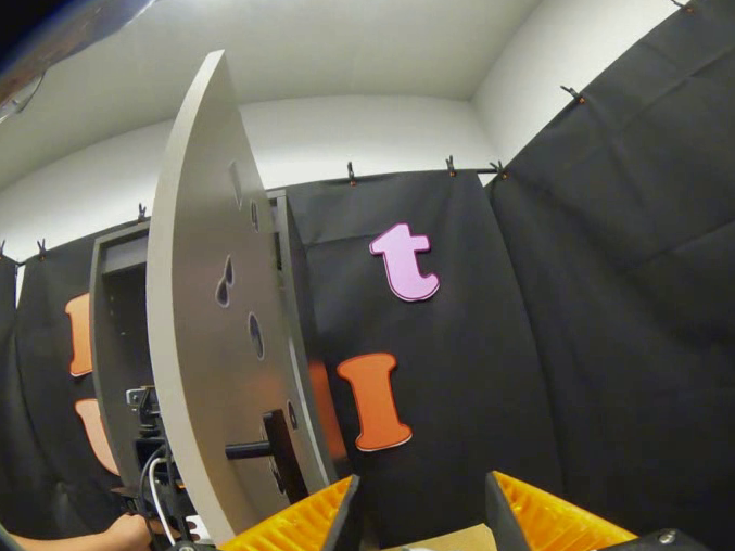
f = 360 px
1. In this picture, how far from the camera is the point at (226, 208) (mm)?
It's 237mm away.
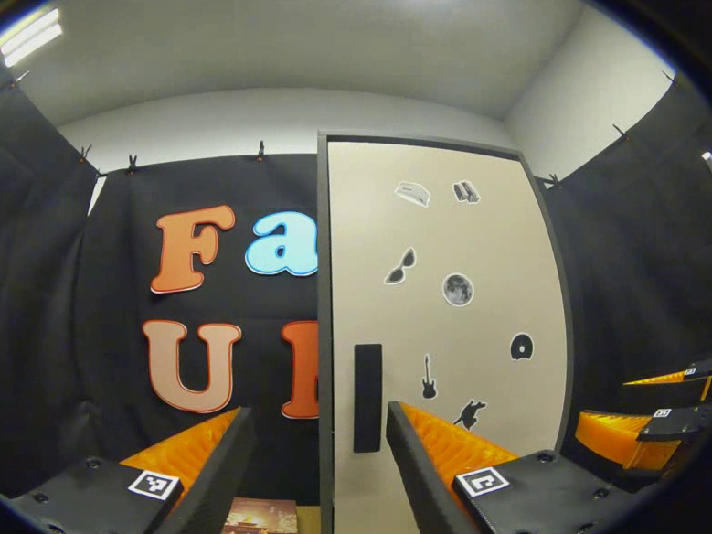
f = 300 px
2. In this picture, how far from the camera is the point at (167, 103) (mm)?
It's 1457mm away.
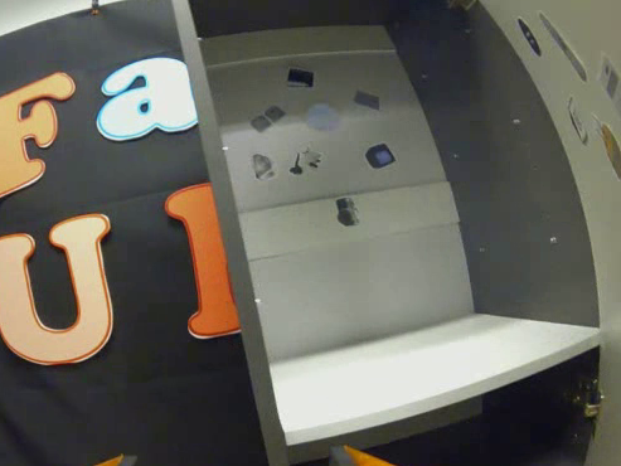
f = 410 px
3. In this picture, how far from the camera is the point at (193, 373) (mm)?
It's 681mm away.
